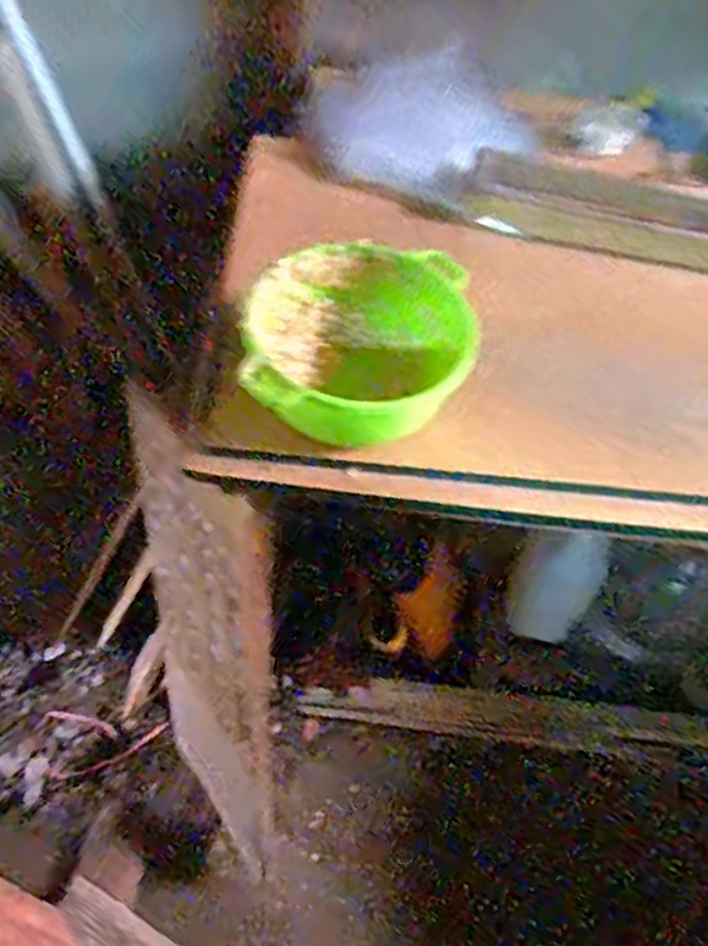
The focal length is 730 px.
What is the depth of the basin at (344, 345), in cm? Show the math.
Endpoints: (241, 345), (480, 345)
True span ≈ 23.6 cm
Span in pixels = 480 - 241 = 239 px
Distance = focal length × true span / span in pixels = 730 × 23.6 / 239 = 72.1 cm
